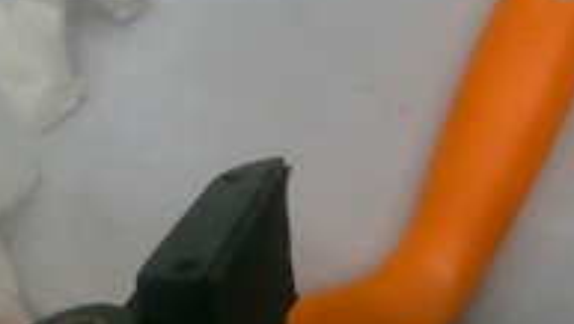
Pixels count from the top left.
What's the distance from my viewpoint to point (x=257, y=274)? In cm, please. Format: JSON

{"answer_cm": 8.4}

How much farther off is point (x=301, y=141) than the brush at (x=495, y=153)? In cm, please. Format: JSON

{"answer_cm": 2.5}

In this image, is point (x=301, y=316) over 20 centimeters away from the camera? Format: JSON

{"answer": false}

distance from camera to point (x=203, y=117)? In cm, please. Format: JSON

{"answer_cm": 16.2}

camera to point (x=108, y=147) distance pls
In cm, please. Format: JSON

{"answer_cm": 16.7}

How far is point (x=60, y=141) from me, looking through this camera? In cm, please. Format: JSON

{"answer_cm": 17.0}

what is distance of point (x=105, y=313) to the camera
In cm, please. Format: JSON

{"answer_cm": 7.4}

